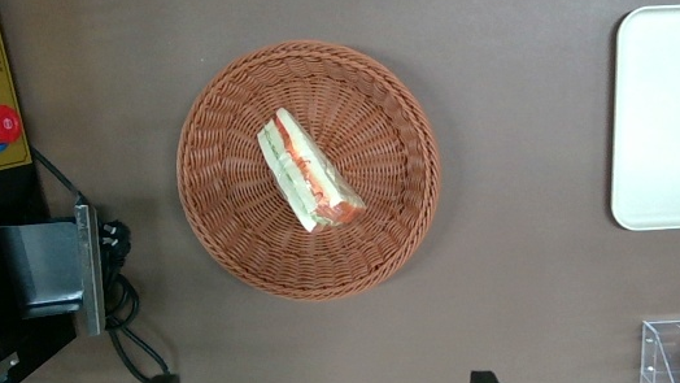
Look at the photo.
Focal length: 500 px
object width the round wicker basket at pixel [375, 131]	288 millimeters
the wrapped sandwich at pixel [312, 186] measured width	59 millimeters
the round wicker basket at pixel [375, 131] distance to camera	594 millimeters
